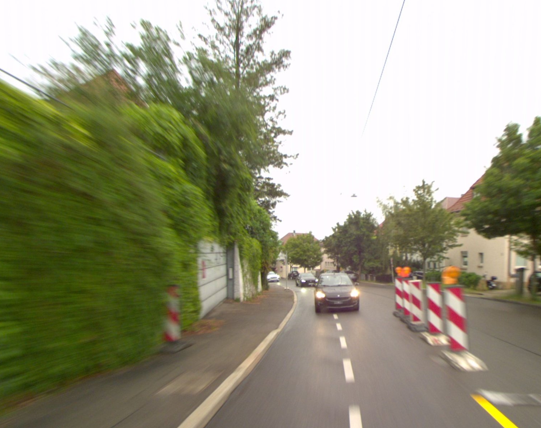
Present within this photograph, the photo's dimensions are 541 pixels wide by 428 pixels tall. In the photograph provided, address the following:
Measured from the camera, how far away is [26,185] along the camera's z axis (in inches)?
183

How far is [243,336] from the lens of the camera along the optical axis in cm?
798

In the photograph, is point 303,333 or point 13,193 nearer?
point 13,193

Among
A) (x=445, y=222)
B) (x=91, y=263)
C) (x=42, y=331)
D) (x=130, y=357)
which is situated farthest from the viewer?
(x=445, y=222)

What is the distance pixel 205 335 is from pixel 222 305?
5341 mm

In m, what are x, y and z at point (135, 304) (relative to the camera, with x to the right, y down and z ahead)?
(-1.92, 1.38, 5.32)

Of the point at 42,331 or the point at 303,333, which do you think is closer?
the point at 42,331

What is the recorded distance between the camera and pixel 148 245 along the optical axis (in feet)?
19.0

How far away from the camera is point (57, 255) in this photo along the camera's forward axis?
15.1ft

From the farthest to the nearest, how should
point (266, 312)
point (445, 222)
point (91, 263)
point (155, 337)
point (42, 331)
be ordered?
point (445, 222) > point (266, 312) > point (155, 337) > point (91, 263) > point (42, 331)

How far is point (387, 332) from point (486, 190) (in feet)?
27.6

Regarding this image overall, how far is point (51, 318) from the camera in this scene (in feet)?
14.6

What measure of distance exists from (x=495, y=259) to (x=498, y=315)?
1624 cm

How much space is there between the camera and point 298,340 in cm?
761

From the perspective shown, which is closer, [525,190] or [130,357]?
[130,357]

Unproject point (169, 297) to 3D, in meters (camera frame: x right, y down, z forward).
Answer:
(-1.71, 1.52, 6.27)

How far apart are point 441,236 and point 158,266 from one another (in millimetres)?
21495

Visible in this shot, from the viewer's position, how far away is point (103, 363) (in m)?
4.88

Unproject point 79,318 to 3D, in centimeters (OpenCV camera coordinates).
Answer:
(-232, 135, 466)

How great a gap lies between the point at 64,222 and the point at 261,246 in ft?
52.4

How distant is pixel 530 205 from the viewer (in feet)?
34.3

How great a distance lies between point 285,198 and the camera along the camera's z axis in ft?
95.0

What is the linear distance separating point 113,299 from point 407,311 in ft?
22.8
